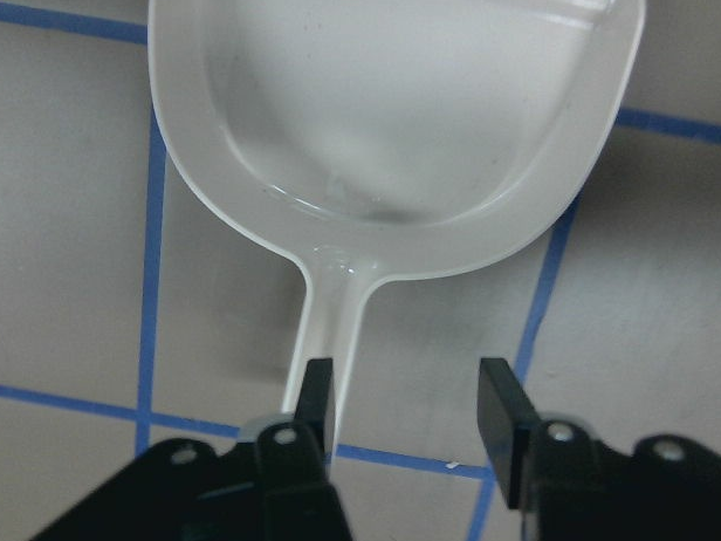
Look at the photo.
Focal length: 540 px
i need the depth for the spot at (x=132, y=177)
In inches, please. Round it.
13 inches
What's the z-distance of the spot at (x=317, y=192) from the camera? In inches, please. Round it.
12 inches
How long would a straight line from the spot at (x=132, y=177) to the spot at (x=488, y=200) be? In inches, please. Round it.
8 inches
